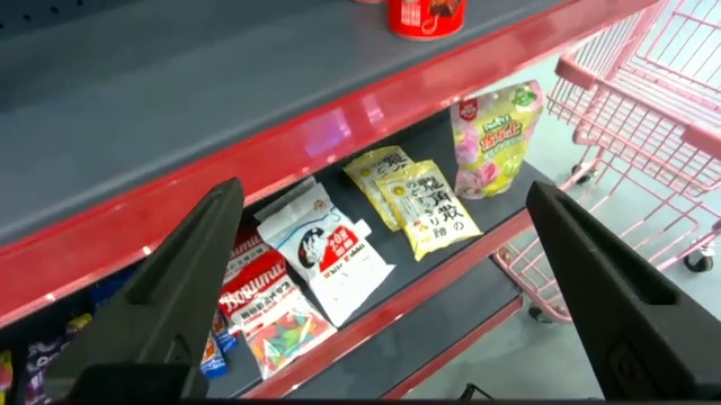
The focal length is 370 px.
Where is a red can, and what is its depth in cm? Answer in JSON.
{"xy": [424, 20], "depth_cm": 28.8}
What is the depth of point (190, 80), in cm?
28.8
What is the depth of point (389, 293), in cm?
61.2
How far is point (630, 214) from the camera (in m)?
1.234
